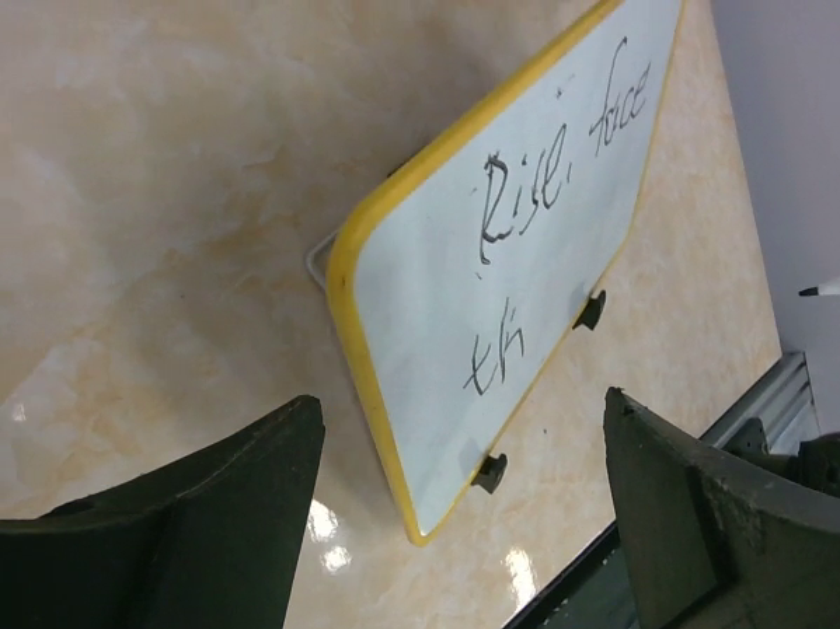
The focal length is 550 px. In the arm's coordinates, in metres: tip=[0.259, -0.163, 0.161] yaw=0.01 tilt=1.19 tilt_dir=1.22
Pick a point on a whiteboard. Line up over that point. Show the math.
Whiteboard: pixel (466, 266)
Where the gripper would land: (373, 413)
Error right in the picture ≈ 0.028 m
Error up in the picture ≈ 0.052 m
Picture right, in the arm's axes = (cos(yaw), sin(yaw)) = (cos(0.01), sin(0.01)) = (1.000, 0.010)
Picture up, in the arm's axes = (-sin(yaw), cos(yaw)) = (-0.010, 1.000)
Move = error right × picture right + error up × picture up = 0.028 × (1.000, 0.010) + 0.052 × (-0.010, 1.000) = (0.027, 0.052) m
Target = tip + move = (0.259, -0.163) + (0.027, 0.052) = (0.286, -0.111) m
Length of the move = √(0.027² + 0.052²) = 0.059 m
Lined up before moving (within 0.02 m)? 0.059 ≥ 0.02, so no
